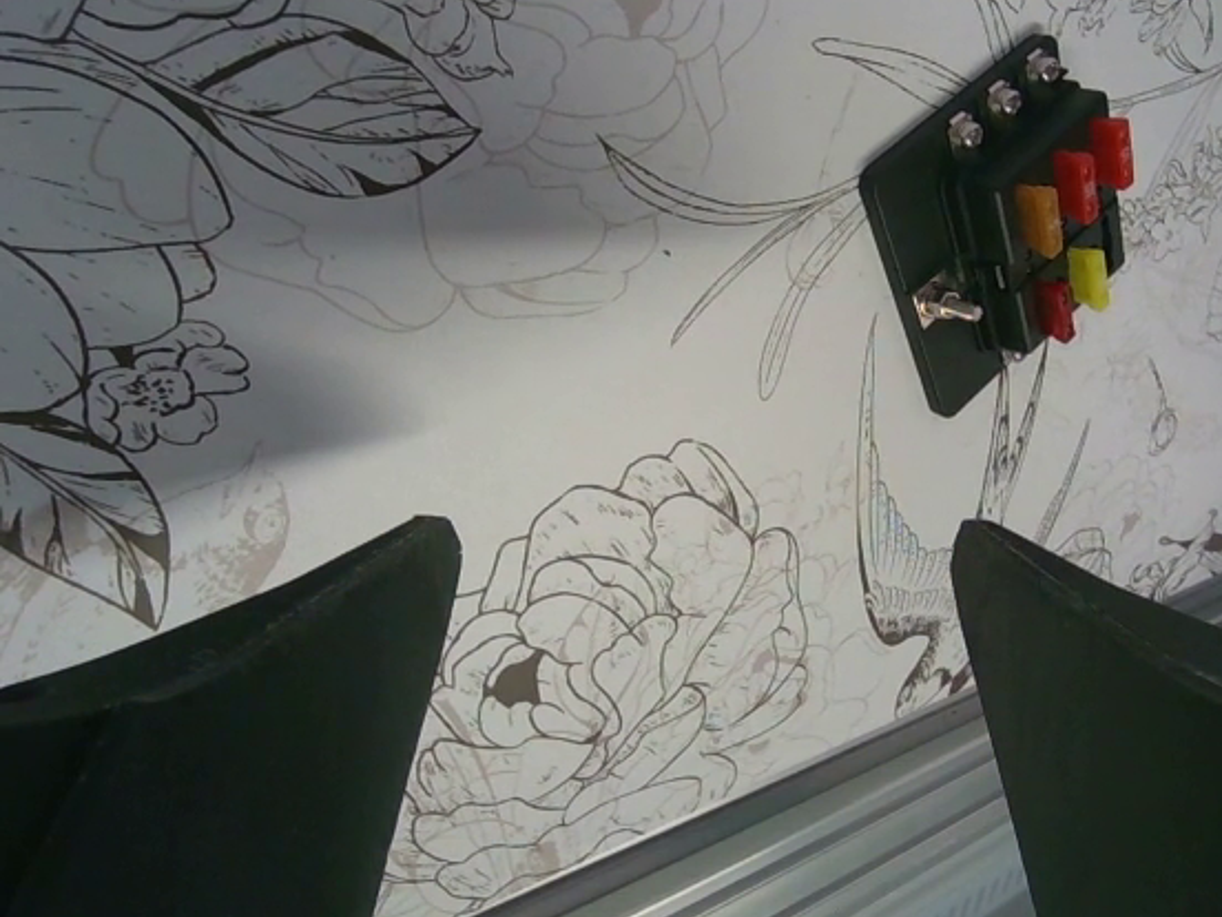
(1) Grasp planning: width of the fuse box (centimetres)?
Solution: approx. 7.2 cm
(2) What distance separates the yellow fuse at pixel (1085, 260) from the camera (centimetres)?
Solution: approx. 23.3 cm
